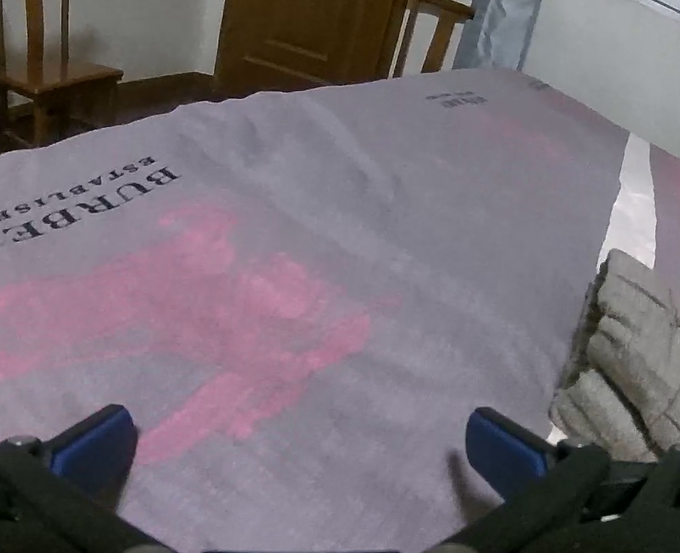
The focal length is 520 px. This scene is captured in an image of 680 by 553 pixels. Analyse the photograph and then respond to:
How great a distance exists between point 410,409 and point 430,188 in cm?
22.5

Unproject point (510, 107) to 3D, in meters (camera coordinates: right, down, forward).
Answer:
(0.264, -0.259, 0.728)

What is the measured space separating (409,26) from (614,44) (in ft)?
2.391

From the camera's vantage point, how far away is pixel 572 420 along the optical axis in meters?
0.201

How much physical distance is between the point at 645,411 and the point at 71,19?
1.948m

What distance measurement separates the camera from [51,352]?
0.525ft

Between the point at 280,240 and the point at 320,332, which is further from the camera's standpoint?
the point at 280,240

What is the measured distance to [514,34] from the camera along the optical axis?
1434 millimetres

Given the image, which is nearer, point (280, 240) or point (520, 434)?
point (520, 434)

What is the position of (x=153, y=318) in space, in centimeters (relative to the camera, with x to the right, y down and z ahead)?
(-7.3, 1.6, 19.2)

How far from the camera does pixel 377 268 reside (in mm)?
265

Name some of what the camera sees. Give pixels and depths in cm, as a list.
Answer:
- grey pants (659,360): 18.2 cm
- lilac Burberry-print bedsheet (246,249): 24.8 cm

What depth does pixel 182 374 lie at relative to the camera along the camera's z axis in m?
0.173

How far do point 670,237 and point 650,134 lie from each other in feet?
4.096

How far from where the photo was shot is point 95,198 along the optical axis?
0.817 feet

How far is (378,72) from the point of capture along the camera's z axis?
5.841ft

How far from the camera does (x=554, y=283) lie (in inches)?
12.03

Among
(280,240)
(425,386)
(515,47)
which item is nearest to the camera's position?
(425,386)
